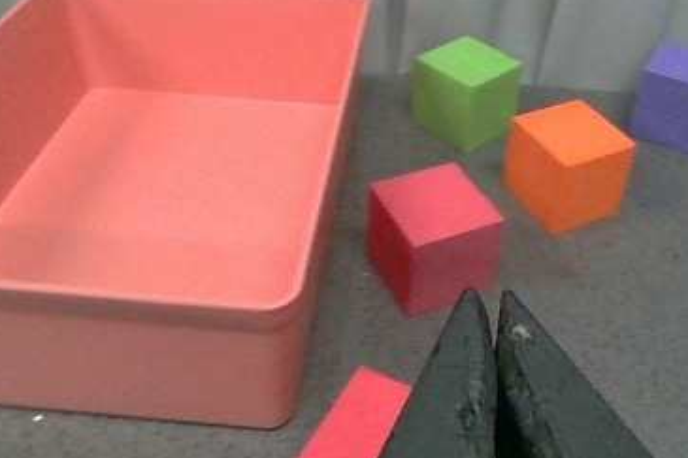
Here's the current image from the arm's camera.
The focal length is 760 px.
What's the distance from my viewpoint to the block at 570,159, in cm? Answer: about 48.6 centimeters
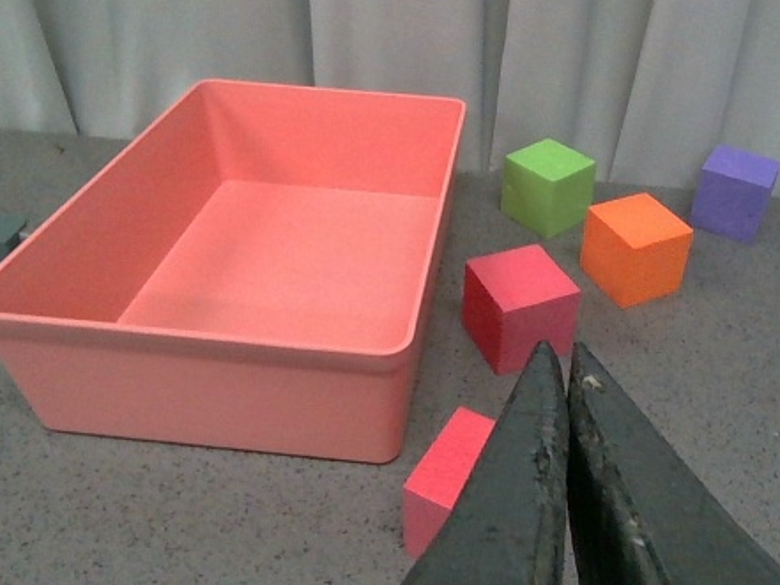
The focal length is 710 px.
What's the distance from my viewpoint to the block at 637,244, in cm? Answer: about 52.9 centimeters
